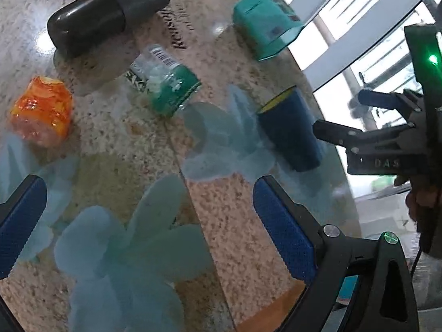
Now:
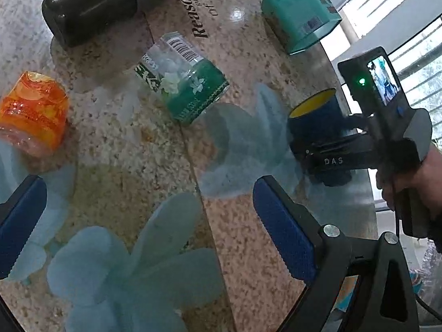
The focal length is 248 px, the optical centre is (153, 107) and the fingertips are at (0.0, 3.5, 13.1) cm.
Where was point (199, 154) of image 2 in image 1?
[180, 144]
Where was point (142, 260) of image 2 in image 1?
[137, 236]
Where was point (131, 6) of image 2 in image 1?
[121, 24]
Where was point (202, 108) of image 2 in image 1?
[180, 102]
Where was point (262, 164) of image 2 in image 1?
[236, 153]
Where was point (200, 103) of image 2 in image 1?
[178, 99]
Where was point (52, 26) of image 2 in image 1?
[56, 40]
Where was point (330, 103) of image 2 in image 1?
[292, 99]
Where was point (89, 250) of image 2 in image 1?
[90, 228]
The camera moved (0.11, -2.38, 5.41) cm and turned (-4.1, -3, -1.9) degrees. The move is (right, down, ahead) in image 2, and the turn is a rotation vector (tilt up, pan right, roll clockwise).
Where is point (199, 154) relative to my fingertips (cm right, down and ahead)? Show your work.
In image 1: (180, 144)
Lens distortion: small
Corrected for the turn = (180, 144) rotated by (4.1, 3, 1.9) degrees = (192, 127)
Disparity in y = 127 − 154 = -27 px
Pixels from centre = 127 − 107 = 20 px
Depth = (focal length × move down − pixels from centre × move ahead) ÷ disparity = (248 × (-2.38) − 20 × 5.41) ÷ (-27) = (-590.24 − 108.2) ÷ (-27) = -698.44 ÷ (-27) = 25.9 cm
Right of the camera ≈ 4.9 cm
Down from the camera ≈ 5.1 cm
Offset = (right, down, depth) − fingertips = (4.9, 5.1, 25.9) − (0.0, 3.5, 13.1) = (4.9, 1.6, 12.8) cm
Is that point where the fingertips would close? no
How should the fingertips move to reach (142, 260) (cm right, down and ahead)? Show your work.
In image 1: (137, 236)
Lens distortion: too large to triangulate
Depth by eye ≈ 20.8 cm
Right of the camera ≈ -1.1 cm
Down from the camera ≈ 15.0 cm
Offset = (right, down, depth) − fingertips = (-1.1, 15.0, 20.8) − (0.0, 3.5, 13.1) = (-1.1, 11.5, 7.7) cm
Is that point where the fingertips would close? no
